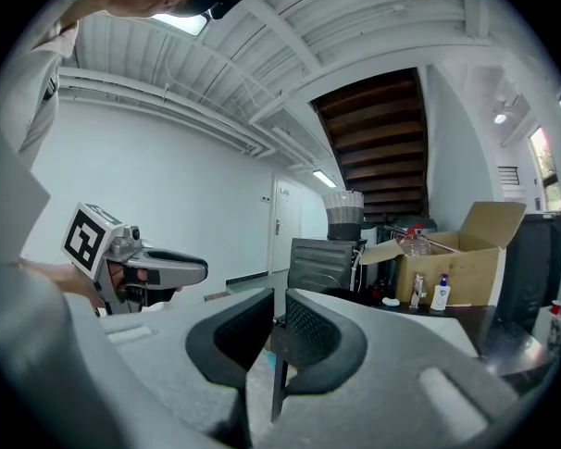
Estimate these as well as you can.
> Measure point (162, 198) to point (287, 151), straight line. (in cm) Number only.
219.9
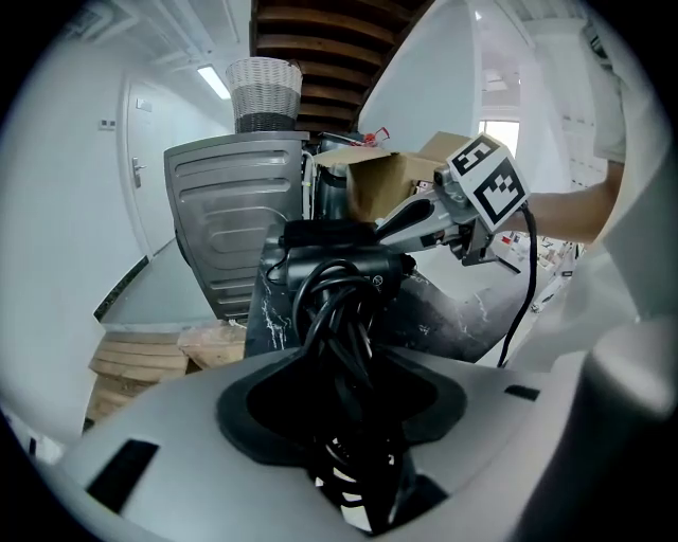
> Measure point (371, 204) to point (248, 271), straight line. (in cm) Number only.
63.0
